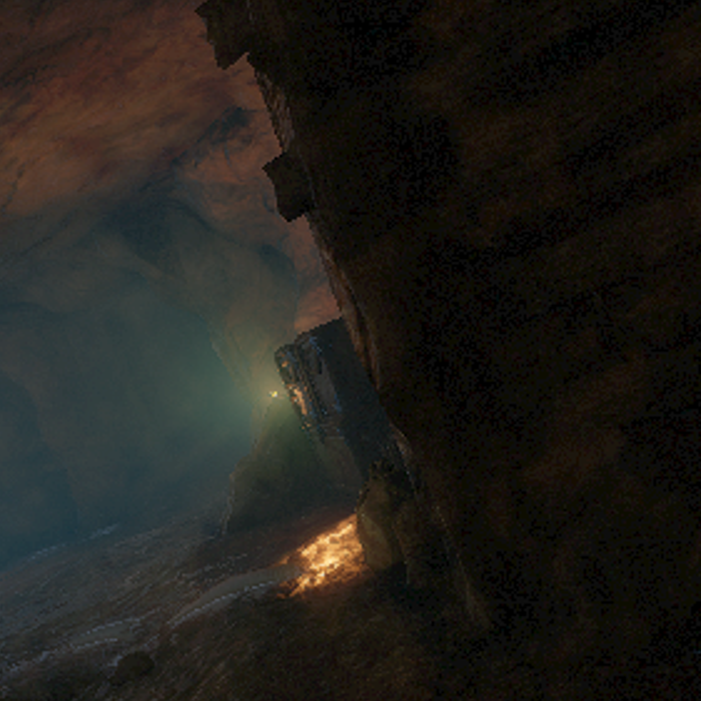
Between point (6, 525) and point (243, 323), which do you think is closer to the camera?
point (243, 323)

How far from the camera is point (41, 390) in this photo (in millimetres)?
18405

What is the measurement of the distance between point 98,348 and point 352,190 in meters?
17.3

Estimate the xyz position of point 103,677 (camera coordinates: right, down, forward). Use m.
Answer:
(-1.73, 2.26, 5.16)

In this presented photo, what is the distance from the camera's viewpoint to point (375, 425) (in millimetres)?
7866

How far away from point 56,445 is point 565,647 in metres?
17.4

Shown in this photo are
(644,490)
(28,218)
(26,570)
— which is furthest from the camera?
(26,570)

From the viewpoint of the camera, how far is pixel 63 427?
18442mm

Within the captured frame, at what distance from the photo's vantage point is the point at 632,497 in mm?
3092

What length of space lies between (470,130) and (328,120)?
60 centimetres

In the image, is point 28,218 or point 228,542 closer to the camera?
point 228,542

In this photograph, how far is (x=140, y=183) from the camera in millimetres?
13314

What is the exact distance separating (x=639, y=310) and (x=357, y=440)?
477 centimetres

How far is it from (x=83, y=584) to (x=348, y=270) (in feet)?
28.6

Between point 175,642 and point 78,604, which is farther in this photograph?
point 78,604

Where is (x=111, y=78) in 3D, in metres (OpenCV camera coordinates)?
(-2.49, -2.68, 9.03)

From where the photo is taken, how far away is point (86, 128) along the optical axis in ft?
33.0

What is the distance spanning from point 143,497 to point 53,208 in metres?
7.76

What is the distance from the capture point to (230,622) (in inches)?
193

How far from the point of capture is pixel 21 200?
11.1 m

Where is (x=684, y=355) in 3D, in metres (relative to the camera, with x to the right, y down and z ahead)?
(1.21, 0.04, 2.98)

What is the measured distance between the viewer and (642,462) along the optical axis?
3.12 meters

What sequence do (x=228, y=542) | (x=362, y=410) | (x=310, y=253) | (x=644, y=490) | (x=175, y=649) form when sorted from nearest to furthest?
(x=644, y=490), (x=175, y=649), (x=362, y=410), (x=228, y=542), (x=310, y=253)
